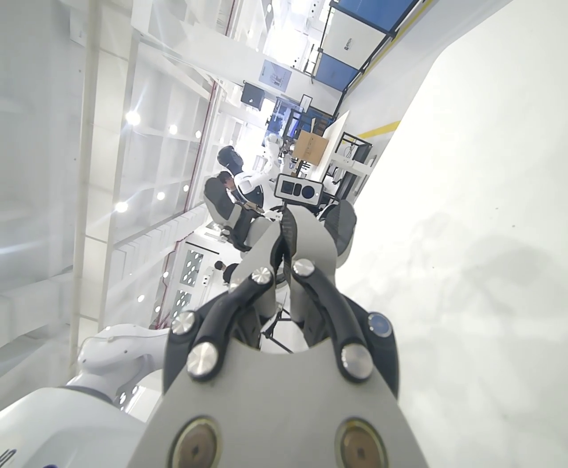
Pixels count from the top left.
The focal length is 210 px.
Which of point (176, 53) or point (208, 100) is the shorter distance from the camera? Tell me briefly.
Point (176, 53) is the nearer one.
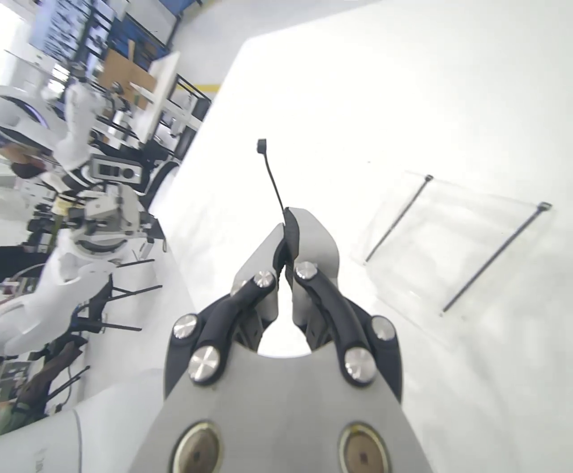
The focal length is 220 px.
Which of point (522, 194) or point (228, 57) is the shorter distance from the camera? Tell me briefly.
Point (522, 194) is the nearer one.
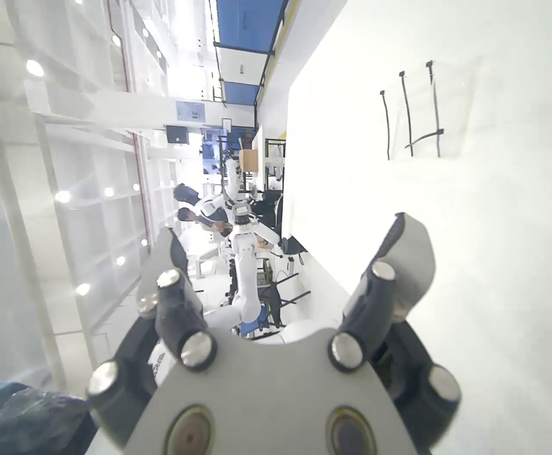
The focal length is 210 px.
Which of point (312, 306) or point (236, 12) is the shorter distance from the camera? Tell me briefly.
Point (312, 306) is the nearer one.
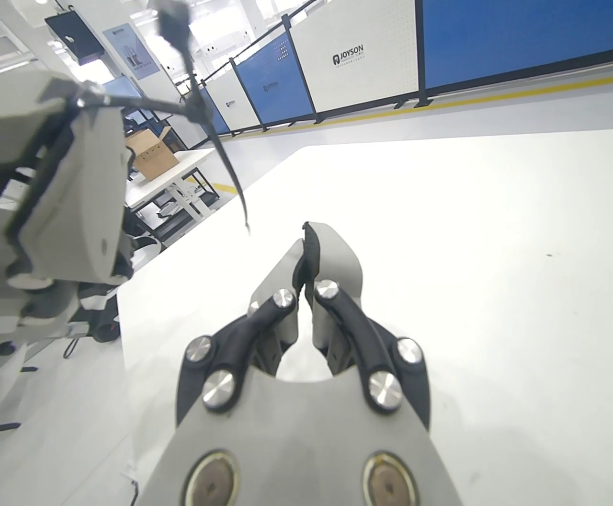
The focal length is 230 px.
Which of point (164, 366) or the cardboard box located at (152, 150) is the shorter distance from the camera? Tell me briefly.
Point (164, 366) is the nearer one.
